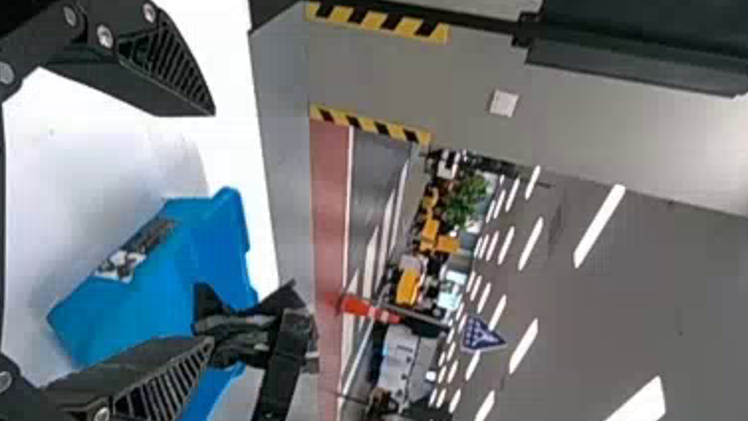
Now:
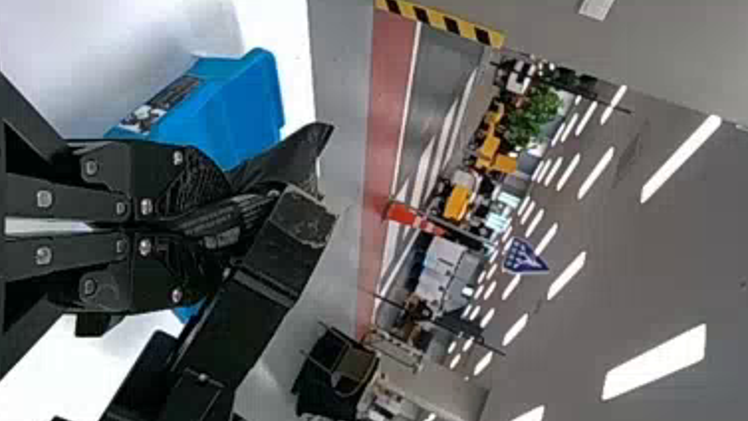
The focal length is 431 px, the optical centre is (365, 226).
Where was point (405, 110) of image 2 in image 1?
[347, 206]
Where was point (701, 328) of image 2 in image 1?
[656, 382]
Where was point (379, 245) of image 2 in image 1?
[337, 340]
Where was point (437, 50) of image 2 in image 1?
[370, 145]
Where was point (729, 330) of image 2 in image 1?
[680, 380]
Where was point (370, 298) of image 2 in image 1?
[332, 399]
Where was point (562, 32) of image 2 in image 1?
[479, 128]
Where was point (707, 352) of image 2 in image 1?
[667, 407]
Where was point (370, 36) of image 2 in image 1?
[307, 143]
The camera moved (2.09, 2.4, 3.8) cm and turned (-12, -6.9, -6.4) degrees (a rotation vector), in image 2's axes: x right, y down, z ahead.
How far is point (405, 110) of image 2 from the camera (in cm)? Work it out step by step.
Match in image 1: (347, 206)
Lens distortion: small
Corrected for the turn = (347, 206) rotated by (12, 6.9, 6.4) degrees = (407, 114)
Parallax in y = 114 − 110 = 4 px, too small to triangulate
Depth ≈ 420.0 cm
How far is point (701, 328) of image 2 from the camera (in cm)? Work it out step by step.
Match in image 1: (656, 382)
Lens distortion: small
Corrected for the turn = (656, 382) rotated by (12, 6.9, 6.4) degrees = (701, 330)
Parallax in y = 330 − 328 = 2 px, too small to triangulate
Depth ≈ 277.8 cm
